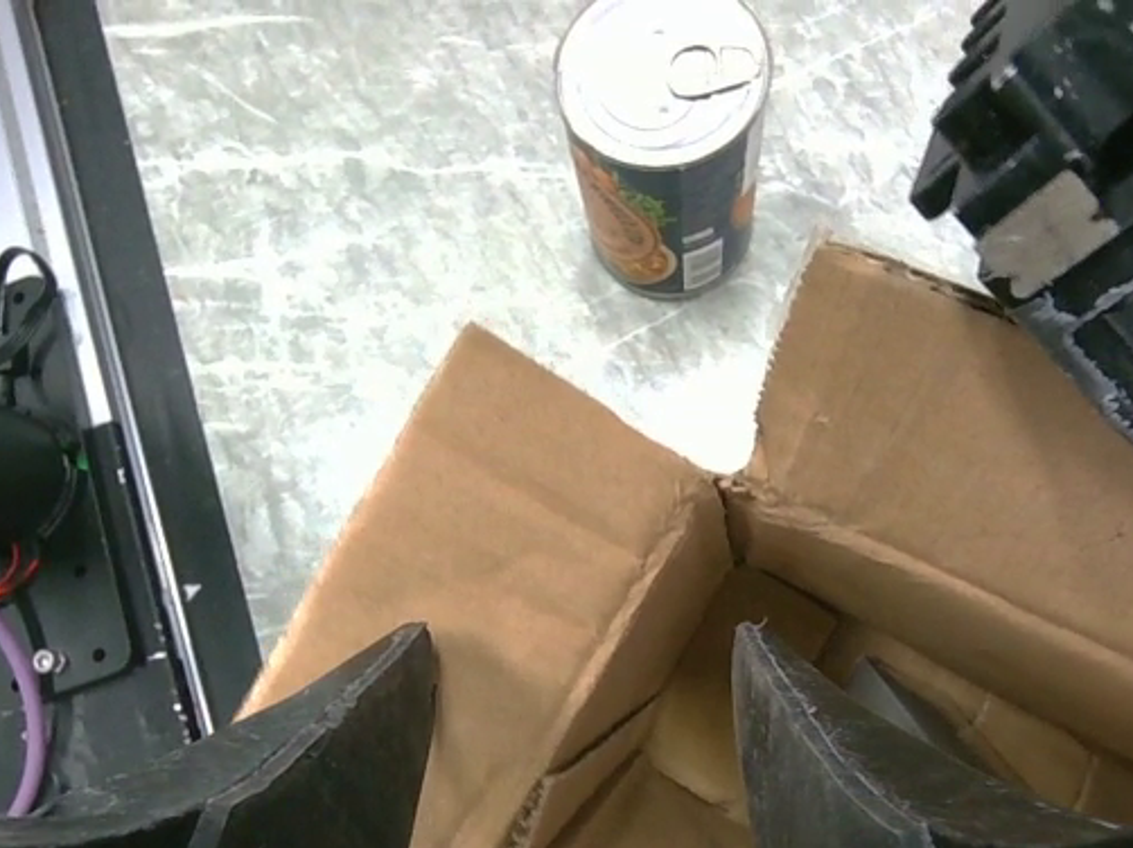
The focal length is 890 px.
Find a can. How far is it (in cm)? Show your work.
Pixel: (662, 80)
Edge pixels: (572, 148), (759, 148)
Size in the image = 759 - 572 = 187 px
Actual size: about 6.6 cm
Depth = focal length * actual size / size in the image = 890 * 6.6 / 187 = 31.4 cm
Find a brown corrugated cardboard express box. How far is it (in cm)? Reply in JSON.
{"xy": [937, 517], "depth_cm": 15.0}
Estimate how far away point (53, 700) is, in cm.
39.4
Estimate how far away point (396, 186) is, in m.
0.426
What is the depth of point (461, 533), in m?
0.151
